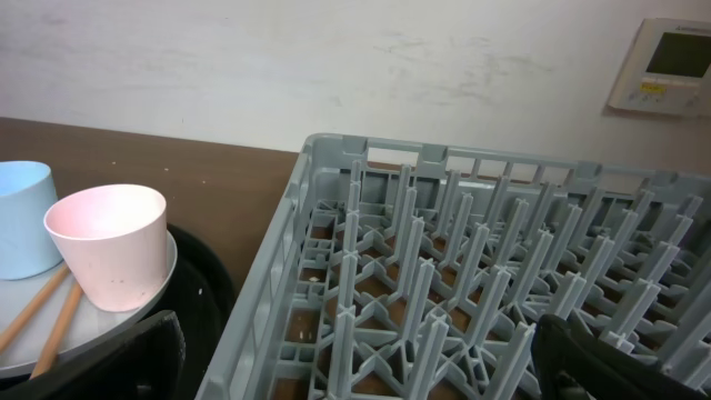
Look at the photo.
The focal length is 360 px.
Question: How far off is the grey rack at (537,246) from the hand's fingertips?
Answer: Roughly 25.9cm.

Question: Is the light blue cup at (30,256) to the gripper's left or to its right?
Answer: Left.

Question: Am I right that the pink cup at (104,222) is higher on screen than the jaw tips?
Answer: Yes.

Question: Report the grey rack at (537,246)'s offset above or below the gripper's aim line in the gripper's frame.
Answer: 9.0cm down.

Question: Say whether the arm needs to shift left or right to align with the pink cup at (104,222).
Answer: Left.

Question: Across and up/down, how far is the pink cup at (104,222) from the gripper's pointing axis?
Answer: 20.2cm left, 6.7cm down.

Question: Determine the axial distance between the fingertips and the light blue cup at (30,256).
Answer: Roughly 17.7cm.

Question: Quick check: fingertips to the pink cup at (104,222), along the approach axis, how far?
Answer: Roughly 18.3cm.

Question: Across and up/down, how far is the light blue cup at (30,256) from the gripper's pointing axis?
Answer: 26.9cm left, 9.6cm down.

